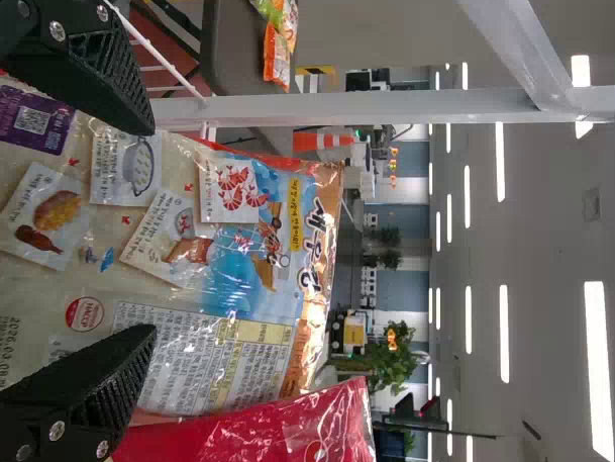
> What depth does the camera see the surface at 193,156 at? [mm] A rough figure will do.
It's about 201 millimetres away.
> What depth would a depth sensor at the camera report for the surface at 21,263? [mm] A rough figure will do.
Around 167 millimetres.
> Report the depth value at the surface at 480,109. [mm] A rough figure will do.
It's roughly 242 millimetres from the lens.
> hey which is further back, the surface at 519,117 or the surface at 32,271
The surface at 519,117 is deeper.
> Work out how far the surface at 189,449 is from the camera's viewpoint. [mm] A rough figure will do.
About 182 millimetres from the camera.
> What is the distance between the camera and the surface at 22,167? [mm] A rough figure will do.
About 170 millimetres.
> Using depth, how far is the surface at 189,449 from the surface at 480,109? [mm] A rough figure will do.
Roughly 245 millimetres in a straight line.
